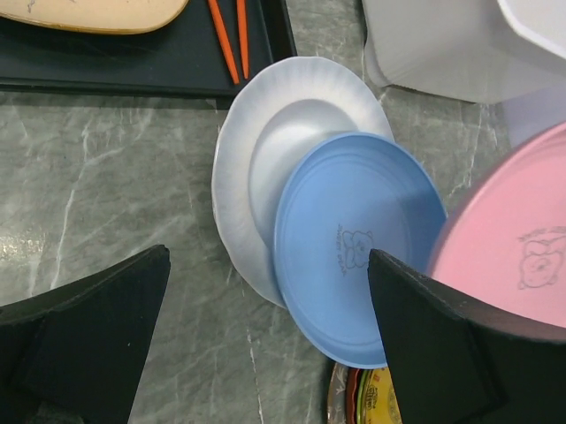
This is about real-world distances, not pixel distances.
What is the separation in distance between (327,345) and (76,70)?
0.922ft

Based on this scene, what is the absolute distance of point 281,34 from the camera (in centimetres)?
35.3

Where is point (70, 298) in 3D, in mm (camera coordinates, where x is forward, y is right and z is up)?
(88, -54, -21)

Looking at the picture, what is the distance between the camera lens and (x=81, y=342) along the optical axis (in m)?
0.086

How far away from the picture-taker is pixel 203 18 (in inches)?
12.70

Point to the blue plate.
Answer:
(354, 239)

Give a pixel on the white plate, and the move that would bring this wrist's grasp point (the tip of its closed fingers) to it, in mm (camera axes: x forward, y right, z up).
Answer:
(257, 159), offset (118, -13, 60)

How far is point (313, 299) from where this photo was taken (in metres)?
0.276

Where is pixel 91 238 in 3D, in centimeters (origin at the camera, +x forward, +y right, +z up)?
(24.6, -13.6, -1.8)

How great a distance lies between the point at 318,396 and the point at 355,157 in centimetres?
22.9

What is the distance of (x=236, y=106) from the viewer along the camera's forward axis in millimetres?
235

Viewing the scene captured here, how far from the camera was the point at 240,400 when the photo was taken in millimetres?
287

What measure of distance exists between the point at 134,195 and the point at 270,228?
0.354ft

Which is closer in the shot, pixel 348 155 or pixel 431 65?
pixel 348 155

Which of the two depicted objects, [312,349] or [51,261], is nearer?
[51,261]

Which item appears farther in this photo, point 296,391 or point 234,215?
point 296,391

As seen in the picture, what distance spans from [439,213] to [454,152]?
0.793 feet

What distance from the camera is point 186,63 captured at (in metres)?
0.306

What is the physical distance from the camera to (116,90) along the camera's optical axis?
263mm
